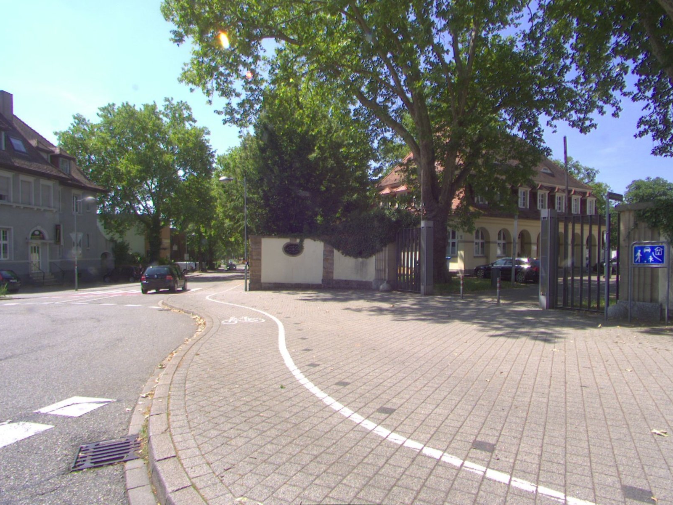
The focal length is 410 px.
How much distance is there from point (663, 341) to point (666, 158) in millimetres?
13500

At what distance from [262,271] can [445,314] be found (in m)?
12.5

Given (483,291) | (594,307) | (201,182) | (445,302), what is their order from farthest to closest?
(201,182) → (483,291) → (445,302) → (594,307)

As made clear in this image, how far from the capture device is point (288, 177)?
21811 mm

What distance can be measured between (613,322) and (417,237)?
10203 millimetres

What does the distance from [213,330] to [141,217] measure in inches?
1686

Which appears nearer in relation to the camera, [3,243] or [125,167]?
[3,243]

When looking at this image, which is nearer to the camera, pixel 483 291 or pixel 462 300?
pixel 462 300

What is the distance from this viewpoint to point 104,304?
620 inches

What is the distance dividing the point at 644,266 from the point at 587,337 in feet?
13.0

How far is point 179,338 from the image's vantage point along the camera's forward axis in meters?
8.52

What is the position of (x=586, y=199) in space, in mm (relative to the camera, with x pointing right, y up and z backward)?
(22286, 4536, -36474)

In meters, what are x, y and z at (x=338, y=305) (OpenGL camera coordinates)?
(0.07, -1.72, -13.98)

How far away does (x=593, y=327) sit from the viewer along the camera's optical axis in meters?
9.33

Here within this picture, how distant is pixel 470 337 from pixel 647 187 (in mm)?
52622

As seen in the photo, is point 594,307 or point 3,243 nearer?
point 594,307

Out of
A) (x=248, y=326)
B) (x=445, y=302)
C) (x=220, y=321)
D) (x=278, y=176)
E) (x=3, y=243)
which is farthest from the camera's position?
(x=3, y=243)

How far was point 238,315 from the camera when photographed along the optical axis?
11.3 meters

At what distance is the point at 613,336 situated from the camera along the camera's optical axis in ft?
26.1

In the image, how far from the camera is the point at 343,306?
44.6 ft

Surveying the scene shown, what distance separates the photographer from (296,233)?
23.7 meters

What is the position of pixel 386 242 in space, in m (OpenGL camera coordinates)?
(2.30, 0.42, -18.89)

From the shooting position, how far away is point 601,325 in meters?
9.61
